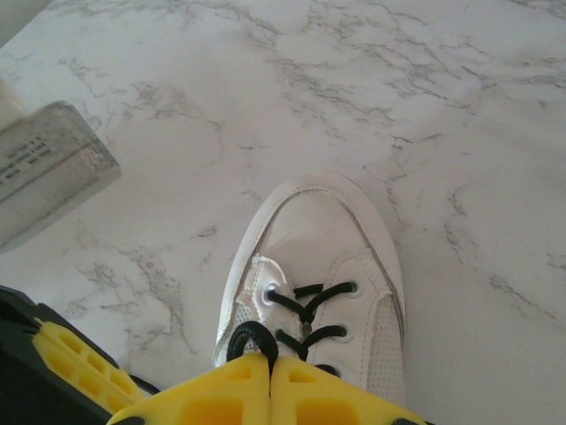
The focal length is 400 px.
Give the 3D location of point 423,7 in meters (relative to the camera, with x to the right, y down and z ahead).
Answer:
(0.110, -0.161, 0.322)

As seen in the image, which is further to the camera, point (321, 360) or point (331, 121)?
point (331, 121)

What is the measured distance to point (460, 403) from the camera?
176 millimetres

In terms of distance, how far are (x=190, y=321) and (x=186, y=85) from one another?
0.219 m

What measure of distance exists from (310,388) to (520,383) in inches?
5.76

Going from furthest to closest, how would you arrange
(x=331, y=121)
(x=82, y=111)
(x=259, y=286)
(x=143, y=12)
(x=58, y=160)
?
(x=143, y=12) → (x=82, y=111) → (x=331, y=121) → (x=259, y=286) → (x=58, y=160)

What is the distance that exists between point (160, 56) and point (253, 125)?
0.158 m

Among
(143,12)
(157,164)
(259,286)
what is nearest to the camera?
(259,286)

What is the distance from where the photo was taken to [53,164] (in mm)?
108

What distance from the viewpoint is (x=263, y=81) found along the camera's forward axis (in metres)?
0.329

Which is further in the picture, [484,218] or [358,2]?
[358,2]

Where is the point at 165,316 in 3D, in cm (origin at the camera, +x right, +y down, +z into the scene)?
(-7.1, 6.3, 23.9)

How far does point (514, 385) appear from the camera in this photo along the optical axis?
0.572ft

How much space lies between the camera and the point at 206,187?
0.286 meters

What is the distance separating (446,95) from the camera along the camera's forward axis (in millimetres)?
269

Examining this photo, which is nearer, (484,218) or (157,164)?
(484,218)

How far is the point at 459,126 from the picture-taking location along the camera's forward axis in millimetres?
254

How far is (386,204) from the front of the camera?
0.783ft

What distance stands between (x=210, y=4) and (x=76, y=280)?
309mm

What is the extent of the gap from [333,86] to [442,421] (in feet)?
0.748

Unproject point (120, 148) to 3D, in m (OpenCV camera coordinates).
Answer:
(-0.138, -0.054, 0.336)

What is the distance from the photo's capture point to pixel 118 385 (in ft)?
0.472

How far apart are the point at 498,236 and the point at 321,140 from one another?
12.5 cm
